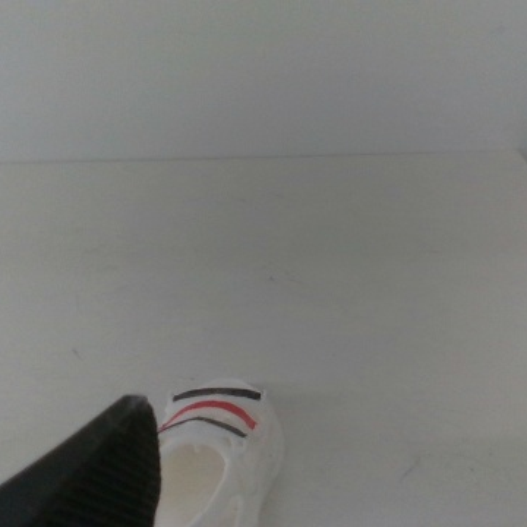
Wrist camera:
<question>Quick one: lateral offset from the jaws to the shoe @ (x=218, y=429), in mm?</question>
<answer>left by 49</answer>
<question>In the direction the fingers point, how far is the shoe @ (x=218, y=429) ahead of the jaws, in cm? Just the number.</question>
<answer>12.0</answer>
